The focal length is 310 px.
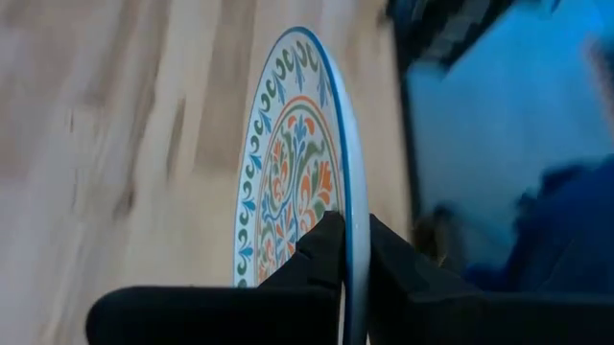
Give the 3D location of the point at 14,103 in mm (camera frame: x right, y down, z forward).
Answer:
(-274, -67, 286)

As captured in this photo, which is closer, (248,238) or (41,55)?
(248,238)

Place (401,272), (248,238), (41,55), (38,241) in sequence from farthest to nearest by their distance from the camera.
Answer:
(41,55), (38,241), (248,238), (401,272)

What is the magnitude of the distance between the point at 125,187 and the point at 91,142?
5.6 cm

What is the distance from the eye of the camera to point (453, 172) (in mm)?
355

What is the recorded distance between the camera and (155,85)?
32.0 cm

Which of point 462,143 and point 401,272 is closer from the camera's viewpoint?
point 401,272

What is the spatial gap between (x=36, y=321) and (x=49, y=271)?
0.036 metres

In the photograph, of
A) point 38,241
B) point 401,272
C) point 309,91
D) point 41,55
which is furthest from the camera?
point 41,55

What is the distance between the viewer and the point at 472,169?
0.366 metres

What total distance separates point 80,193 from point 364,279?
0.957 ft

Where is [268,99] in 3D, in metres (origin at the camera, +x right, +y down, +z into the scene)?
(-0.024, -0.045, 0.182)

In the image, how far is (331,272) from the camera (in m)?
0.064

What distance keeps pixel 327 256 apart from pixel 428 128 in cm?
33.6

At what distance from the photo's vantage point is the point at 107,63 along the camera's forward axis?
31.8cm

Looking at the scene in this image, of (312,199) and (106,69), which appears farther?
(106,69)

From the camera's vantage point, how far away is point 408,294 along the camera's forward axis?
0.185 ft

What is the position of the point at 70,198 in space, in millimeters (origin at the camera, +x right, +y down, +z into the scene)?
(-209, 20, 268)

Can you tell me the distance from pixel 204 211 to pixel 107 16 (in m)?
0.247

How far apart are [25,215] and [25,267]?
0.044 metres

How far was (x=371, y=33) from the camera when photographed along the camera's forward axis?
404 millimetres

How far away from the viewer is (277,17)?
38.2 centimetres

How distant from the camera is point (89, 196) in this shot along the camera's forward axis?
0.891ft
